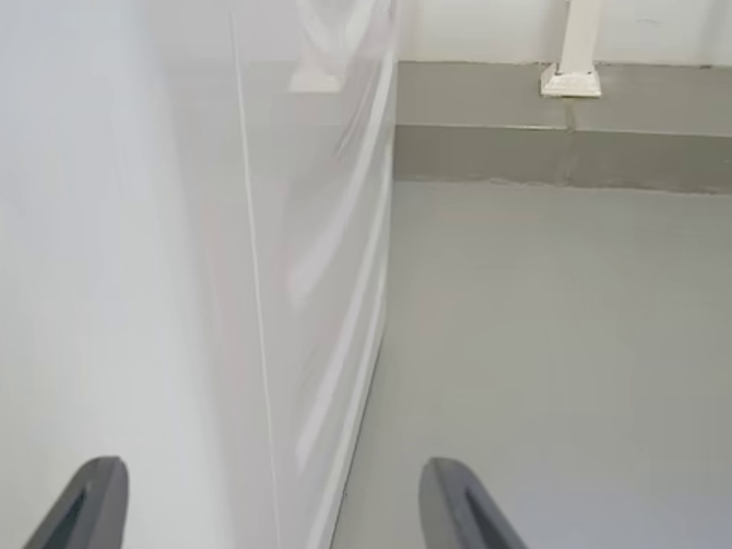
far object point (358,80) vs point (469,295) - Point (469,295)
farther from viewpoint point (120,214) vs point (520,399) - Point (520,399)
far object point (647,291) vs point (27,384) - Point (647,291)
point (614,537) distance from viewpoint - 0.505 metres
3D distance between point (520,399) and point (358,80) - 0.328 metres
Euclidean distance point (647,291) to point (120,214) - 0.668 metres
